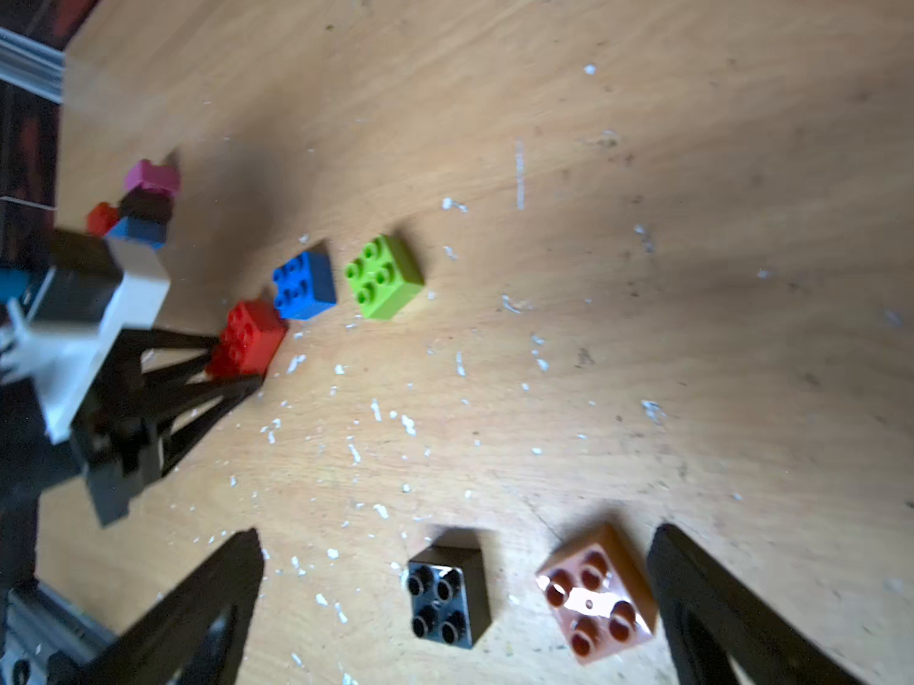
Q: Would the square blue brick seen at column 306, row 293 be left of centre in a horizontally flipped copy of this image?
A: no
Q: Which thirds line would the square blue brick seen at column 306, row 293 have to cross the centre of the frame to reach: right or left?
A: right
